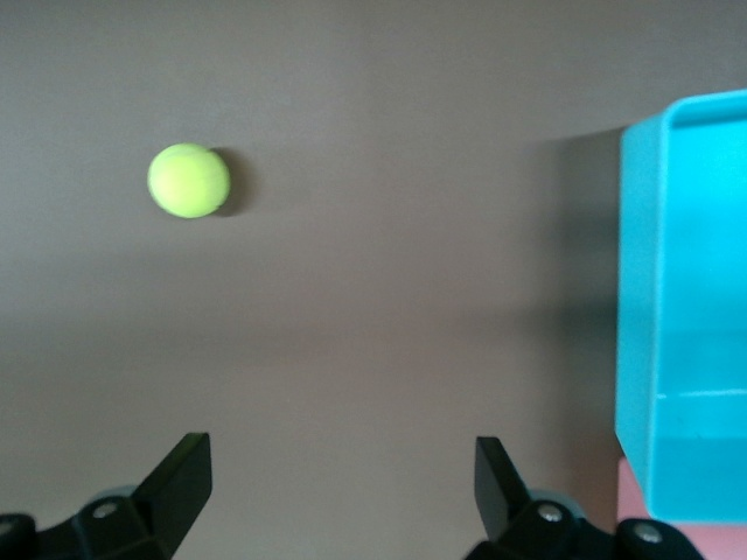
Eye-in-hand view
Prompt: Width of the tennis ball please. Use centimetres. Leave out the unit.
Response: 6.8

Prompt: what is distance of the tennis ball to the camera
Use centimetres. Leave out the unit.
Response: 38.7

